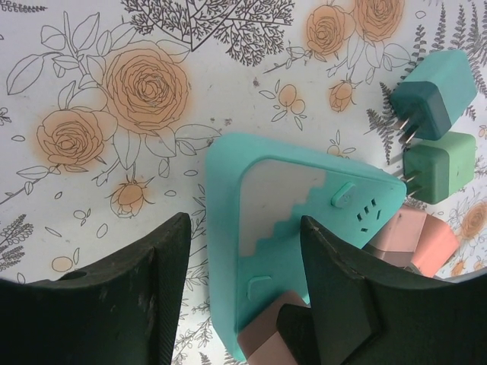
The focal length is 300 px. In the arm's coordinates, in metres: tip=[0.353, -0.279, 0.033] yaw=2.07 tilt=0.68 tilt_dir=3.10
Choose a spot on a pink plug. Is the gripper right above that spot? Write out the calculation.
Pink plug: pixel (266, 334)
Where the gripper would land: (243, 220)
Error right in the picture ≈ 0.004 m
Error up in the picture ≈ -0.055 m
Picture right, in the arm's axes = (cos(yaw), sin(yaw)) = (cos(2.07), sin(2.07)) = (-0.479, 0.878)
Picture up, in the arm's axes = (-sin(yaw), cos(yaw)) = (-0.878, -0.479)
Move = error right × picture right + error up × picture up = 0.004 × (-0.479, 0.878) + (-0.055) × (-0.878, -0.479) = (0.046, 0.030) m
Target = tip + move = (0.353, -0.279) + (0.046, 0.030) = (0.399, -0.249) m
Length of the move = √(0.046² + 0.030²) = 0.055 m
Lined up (within 0.02 m)? 0.055 ≥ 0.02, so no
